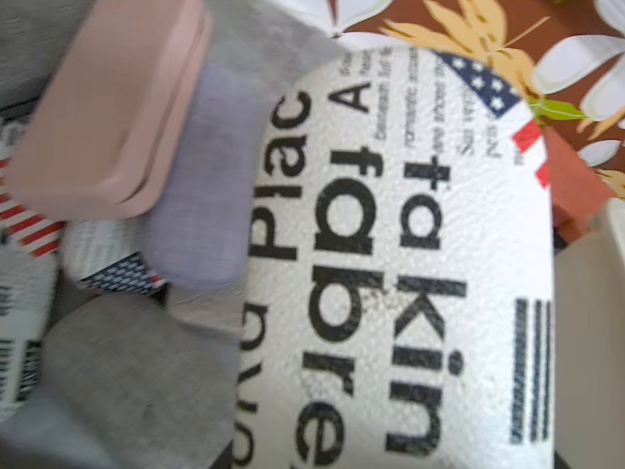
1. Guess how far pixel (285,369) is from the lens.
Maybe 0.08 m.
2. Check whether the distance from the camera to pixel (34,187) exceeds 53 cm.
Nope
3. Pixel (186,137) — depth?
Roughly 0.27 m.
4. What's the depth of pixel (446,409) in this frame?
Pixel (446,409) sits about 0.07 m away.
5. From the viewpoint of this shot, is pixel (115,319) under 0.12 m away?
Nope
